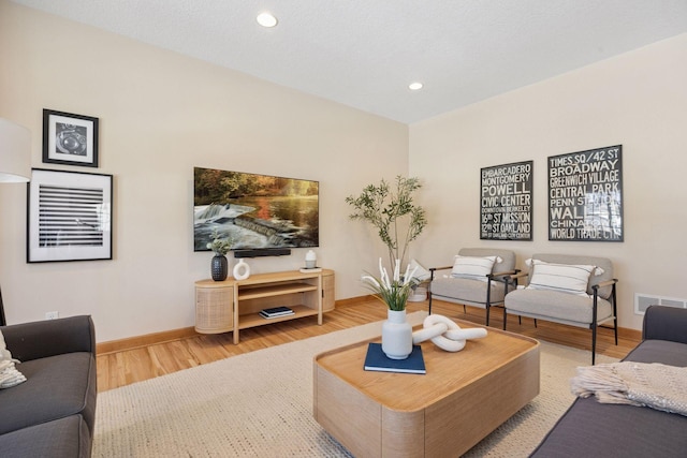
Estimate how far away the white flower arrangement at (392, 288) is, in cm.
169.1
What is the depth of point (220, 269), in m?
3.119
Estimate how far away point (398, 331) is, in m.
1.659
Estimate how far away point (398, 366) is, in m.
1.613
